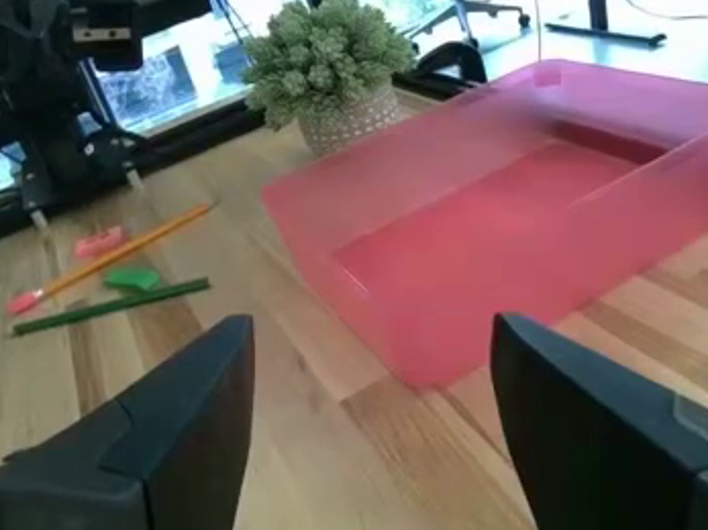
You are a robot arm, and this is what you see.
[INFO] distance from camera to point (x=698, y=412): 75mm
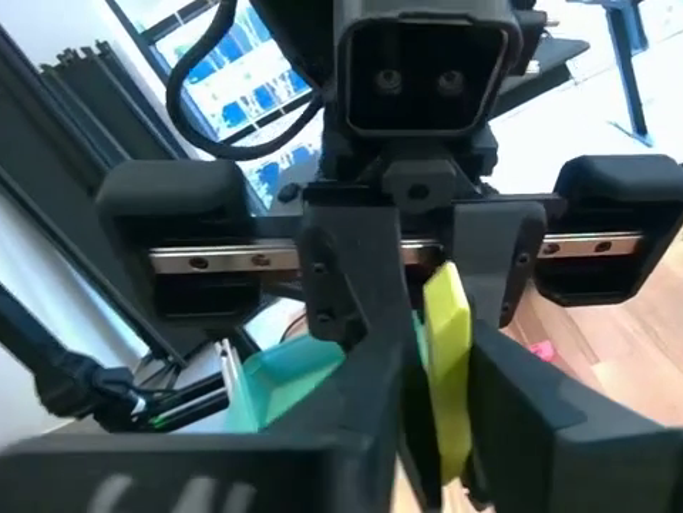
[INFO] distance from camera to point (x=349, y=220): 143mm
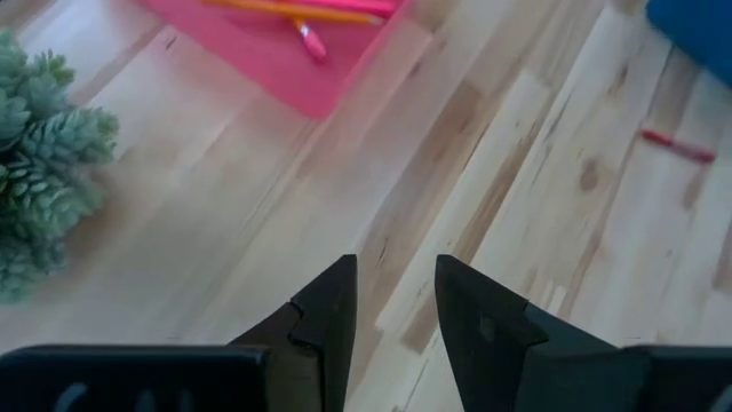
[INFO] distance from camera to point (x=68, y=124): 174mm
